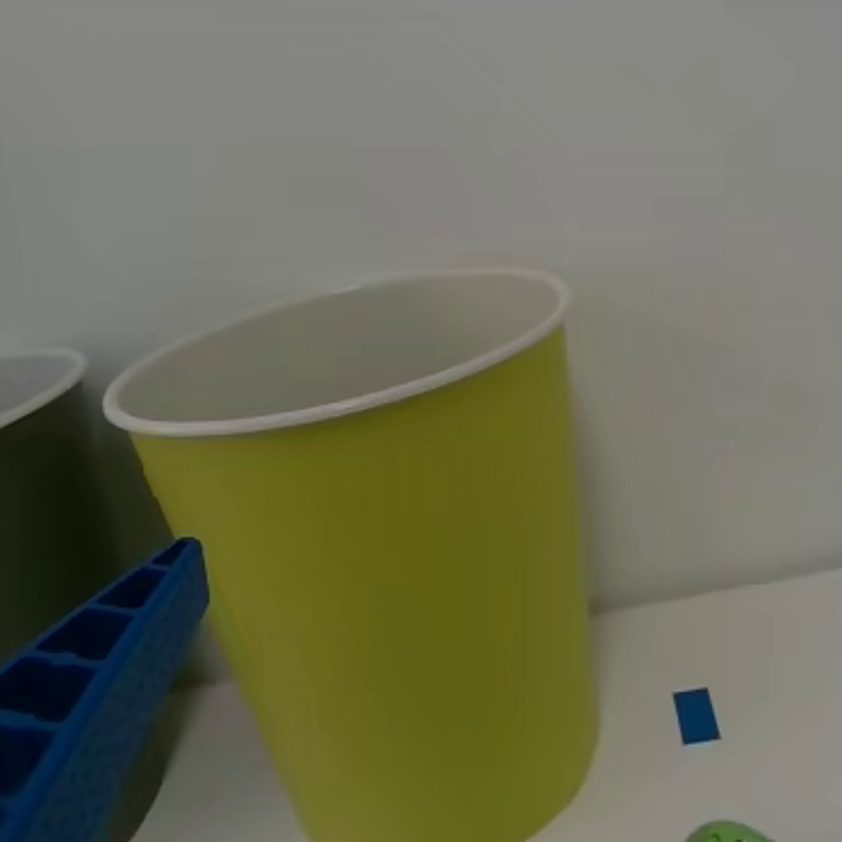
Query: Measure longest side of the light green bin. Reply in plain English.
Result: Roughly 0.283 meters.
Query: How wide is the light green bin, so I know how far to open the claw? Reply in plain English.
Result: Somewhere near 0.165 meters.
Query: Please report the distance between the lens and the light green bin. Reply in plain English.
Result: Looks like 0.338 meters.
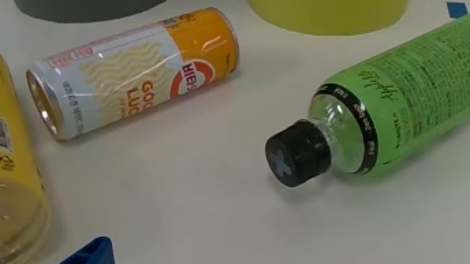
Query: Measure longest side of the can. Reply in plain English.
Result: Roughly 0.136 meters.
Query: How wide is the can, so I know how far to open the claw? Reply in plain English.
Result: Somewhere near 0.053 meters.
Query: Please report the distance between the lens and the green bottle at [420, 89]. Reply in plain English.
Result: Looks like 0.307 meters.
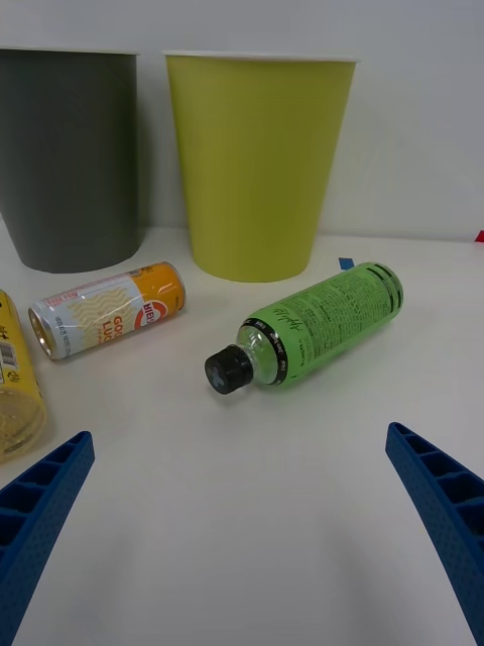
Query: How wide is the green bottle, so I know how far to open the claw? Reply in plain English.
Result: Somewhere near 0.060 meters.
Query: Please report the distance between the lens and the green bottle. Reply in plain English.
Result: Looks like 0.308 meters.
